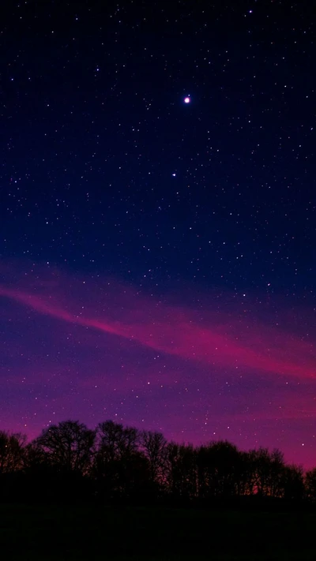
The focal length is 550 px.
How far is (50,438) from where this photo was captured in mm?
59469

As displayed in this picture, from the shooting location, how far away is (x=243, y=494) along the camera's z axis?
2670 inches

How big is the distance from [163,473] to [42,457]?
56.5ft

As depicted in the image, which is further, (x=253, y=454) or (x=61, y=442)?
(x=253, y=454)

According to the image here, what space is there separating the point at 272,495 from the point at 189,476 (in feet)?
35.8

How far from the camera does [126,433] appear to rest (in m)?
65.7

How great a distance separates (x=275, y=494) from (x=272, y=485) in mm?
1110

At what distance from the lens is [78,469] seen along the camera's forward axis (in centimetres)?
5922

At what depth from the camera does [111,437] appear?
63969 mm

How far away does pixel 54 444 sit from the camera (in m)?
59.4

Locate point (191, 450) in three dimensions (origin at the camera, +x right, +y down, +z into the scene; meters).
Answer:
(4.40, 22.24, 71.81)

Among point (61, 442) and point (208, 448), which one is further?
point (208, 448)

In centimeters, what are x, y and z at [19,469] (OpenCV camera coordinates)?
(-1535, 2099, 6072)

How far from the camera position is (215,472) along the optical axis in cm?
6881

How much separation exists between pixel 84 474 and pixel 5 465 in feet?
35.1

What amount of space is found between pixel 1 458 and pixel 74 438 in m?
10.4

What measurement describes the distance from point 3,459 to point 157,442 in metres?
18.8

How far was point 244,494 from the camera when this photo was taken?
6788 cm

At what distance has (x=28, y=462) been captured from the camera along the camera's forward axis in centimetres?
5997

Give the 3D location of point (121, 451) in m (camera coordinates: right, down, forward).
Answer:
(-4.31, 20.10, 64.31)
